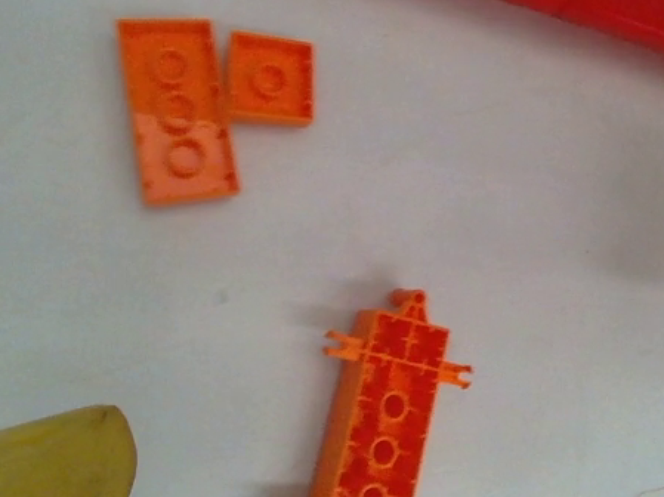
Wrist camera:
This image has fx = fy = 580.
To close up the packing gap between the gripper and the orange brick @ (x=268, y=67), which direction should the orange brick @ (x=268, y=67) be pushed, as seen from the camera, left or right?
Right

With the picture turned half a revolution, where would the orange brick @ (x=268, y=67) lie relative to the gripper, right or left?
Right

